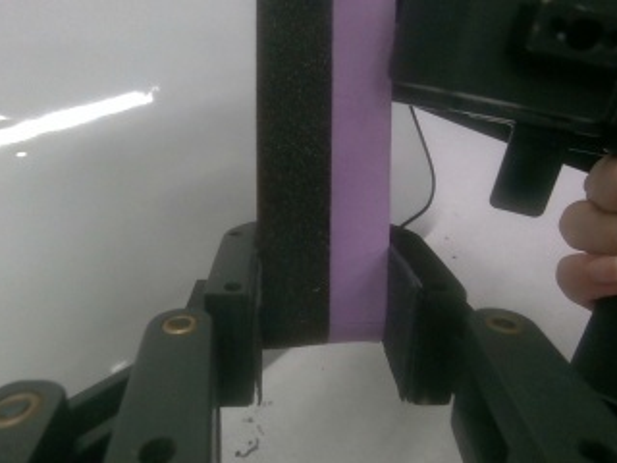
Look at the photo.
Please determine whether the point at (x=240, y=128) is closer to the camera than the point at (x=286, y=265).
No.

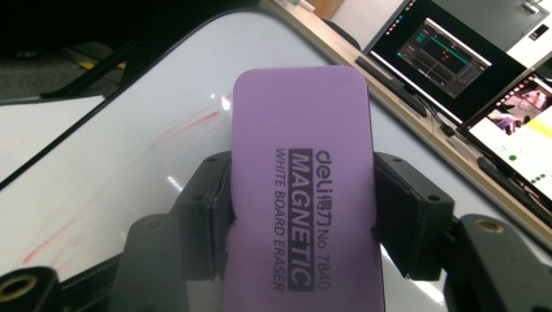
Please determine whether the point at (x=17, y=91) is closer to the camera than the point at (x=354, y=56).
Yes.

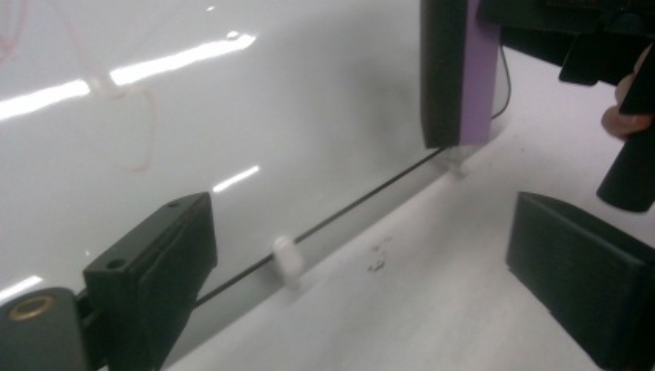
Please determine whether the point at (x=186, y=99) is closer to the camera than the point at (x=499, y=17).
No.

